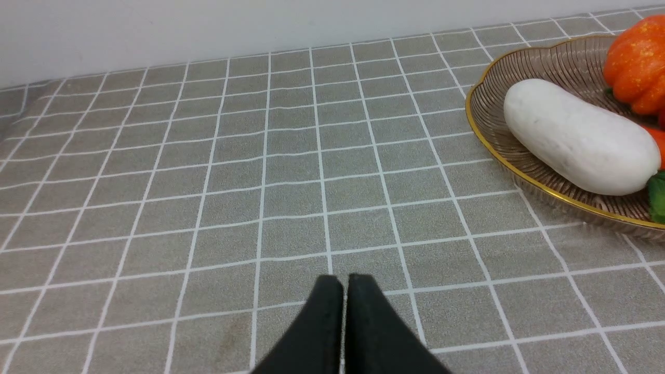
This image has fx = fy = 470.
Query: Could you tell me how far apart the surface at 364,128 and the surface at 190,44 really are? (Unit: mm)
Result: 261
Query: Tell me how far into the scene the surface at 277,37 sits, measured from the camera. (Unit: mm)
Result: 565
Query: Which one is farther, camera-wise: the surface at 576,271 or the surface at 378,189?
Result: surface at 378,189
